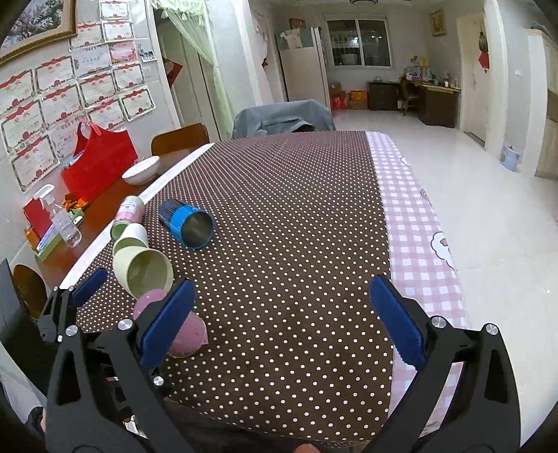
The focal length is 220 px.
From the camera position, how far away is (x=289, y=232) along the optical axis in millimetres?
355

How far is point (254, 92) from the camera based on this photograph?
2118 mm

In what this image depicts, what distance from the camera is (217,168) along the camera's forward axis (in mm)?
631

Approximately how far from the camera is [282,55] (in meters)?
2.912

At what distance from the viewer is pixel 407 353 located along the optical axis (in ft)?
0.217

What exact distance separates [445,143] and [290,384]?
3.208m

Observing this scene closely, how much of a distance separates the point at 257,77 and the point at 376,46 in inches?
131.56

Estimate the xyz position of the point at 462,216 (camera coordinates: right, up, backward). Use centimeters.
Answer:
(133.5, 5.6, -119.0)

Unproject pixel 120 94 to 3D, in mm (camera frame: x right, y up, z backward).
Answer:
(-1013, 816, -929)

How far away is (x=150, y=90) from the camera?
1164mm

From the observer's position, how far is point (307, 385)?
6.79 inches

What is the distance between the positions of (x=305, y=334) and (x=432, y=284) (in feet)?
0.562

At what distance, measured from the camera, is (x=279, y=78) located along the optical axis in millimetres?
2992

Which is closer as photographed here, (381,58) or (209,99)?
(209,99)

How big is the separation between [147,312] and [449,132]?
12.969ft

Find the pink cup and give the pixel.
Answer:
(187,334)

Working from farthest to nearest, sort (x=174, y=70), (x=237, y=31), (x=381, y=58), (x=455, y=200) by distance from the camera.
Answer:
1. (x=381, y=58)
2. (x=174, y=70)
3. (x=237, y=31)
4. (x=455, y=200)

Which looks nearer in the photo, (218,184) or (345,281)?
(345,281)

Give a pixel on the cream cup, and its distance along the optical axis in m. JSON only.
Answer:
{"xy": [143, 272], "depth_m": 0.296}
